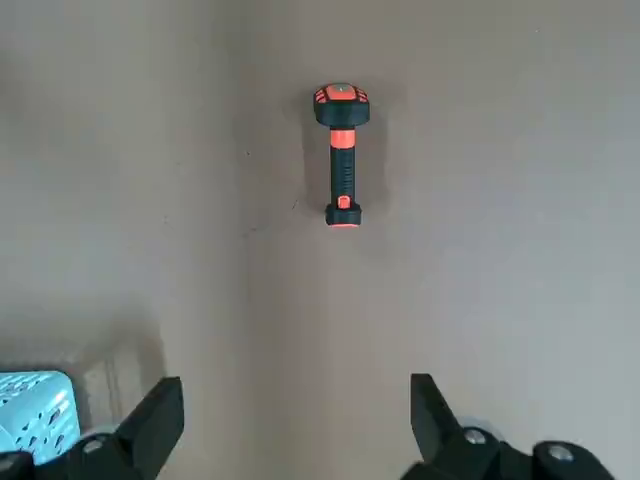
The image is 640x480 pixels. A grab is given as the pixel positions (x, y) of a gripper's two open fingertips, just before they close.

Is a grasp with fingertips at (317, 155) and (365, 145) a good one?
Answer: Yes

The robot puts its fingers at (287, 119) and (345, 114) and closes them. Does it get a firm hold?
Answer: No

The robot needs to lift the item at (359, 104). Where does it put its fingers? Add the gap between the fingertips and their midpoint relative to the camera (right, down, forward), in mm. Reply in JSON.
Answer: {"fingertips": [[322, 157], [361, 155]], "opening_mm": 51, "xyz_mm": [27, -113, 514]}

